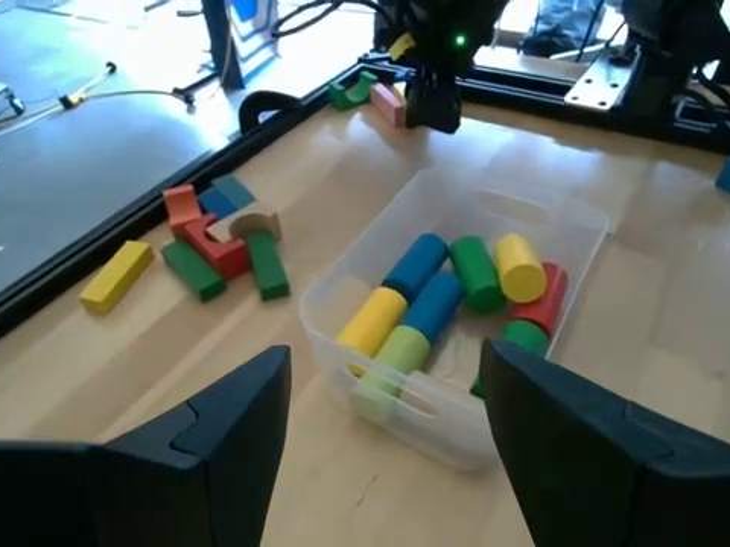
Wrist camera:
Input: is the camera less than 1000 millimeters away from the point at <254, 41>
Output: No.
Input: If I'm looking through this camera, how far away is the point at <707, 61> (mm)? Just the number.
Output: 519
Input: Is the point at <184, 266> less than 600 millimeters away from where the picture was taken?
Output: Yes.
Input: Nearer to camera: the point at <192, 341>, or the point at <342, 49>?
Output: point at <192, 341>
